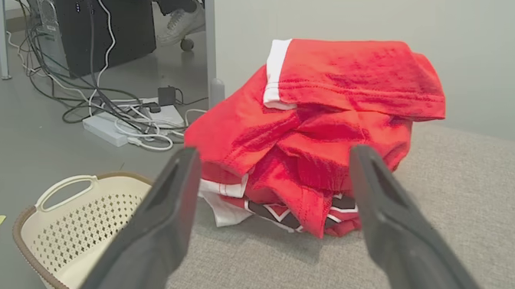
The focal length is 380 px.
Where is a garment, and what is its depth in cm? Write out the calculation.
Location: (321, 128)
Edge pixels: (238, 224), (378, 41)
Span in the image = √((378 - 238)² + (224 - 41)²) = 230 px
Actual span ≈ 18.7 cm
Depth = focal length · actual span / span in the image = 380 · 18.7 / 230 = 30.9 cm
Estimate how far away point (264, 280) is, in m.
0.268
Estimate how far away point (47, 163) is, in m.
1.091
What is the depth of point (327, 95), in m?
0.289
